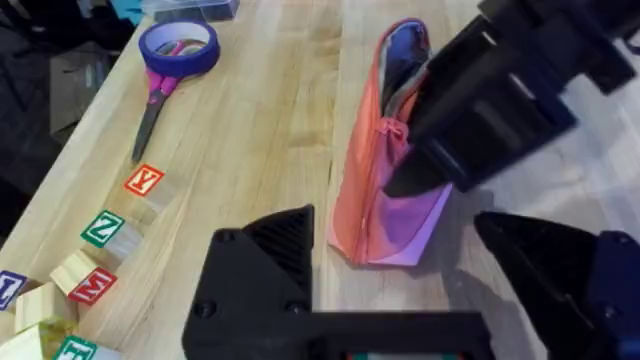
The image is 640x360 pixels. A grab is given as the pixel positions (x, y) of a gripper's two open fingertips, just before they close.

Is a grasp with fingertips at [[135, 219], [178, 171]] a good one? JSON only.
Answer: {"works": true}

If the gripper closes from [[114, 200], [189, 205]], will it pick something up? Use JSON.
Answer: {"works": true}

